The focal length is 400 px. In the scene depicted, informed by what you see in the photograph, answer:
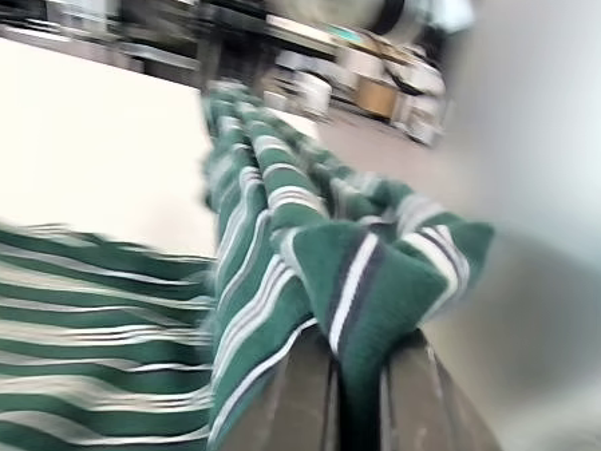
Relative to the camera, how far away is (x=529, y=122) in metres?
0.148

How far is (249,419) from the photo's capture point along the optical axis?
0.060 metres

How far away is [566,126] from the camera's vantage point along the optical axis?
0.398 ft

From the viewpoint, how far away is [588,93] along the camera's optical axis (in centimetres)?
11.6

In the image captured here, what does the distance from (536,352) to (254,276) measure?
9.0 centimetres

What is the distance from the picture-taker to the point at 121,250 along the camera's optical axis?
0.274 metres

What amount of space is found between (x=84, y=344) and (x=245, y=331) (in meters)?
0.133

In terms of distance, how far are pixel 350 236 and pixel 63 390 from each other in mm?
155

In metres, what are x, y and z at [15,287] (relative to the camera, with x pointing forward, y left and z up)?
(0.230, 0.149, -0.034)

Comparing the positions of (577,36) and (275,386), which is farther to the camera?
(577,36)

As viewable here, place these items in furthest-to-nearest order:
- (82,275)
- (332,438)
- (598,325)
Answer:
1. (82,275)
2. (598,325)
3. (332,438)

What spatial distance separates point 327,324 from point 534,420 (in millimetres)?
98

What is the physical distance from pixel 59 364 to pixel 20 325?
3.8 centimetres

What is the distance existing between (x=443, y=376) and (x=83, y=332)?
0.196m

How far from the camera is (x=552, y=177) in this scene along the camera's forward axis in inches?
4.98

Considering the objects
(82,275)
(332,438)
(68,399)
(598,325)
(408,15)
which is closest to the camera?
(332,438)

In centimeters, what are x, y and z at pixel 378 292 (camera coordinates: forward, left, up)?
(7.0, -1.4, -1.2)

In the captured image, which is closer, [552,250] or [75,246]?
[552,250]

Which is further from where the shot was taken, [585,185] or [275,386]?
[585,185]

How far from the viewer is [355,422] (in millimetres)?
66

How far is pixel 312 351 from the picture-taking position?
6.8 centimetres

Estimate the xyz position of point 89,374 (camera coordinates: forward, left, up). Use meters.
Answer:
(0.181, 0.092, -0.065)

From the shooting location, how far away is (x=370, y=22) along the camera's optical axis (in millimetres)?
390
